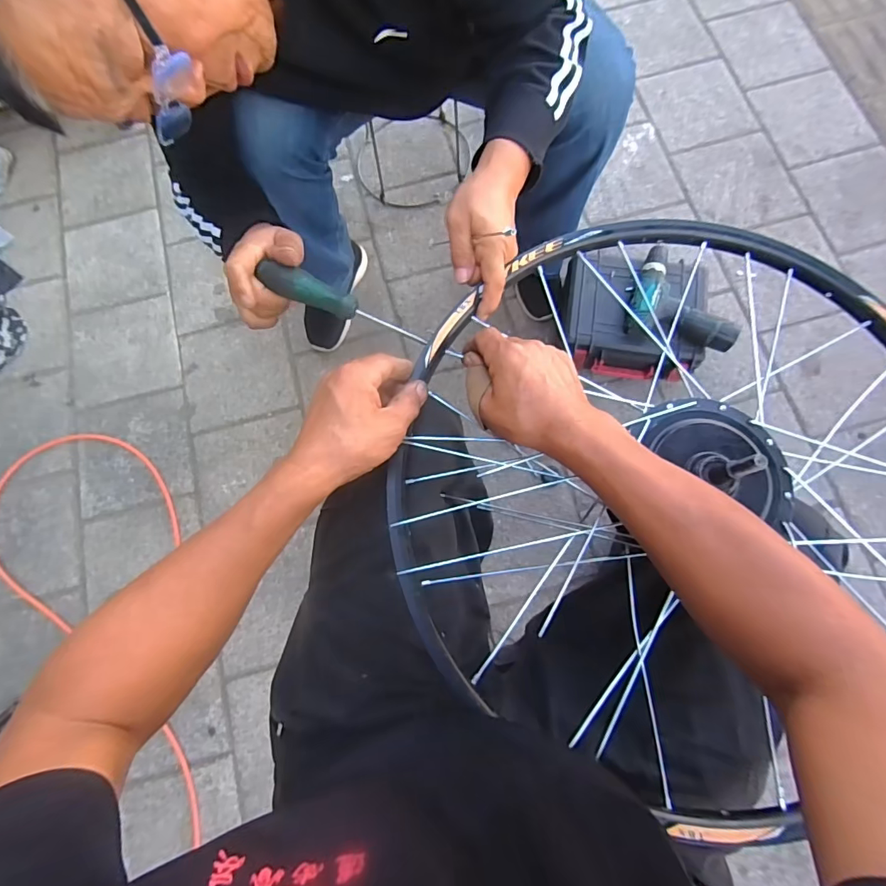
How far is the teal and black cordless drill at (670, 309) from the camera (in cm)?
85.2
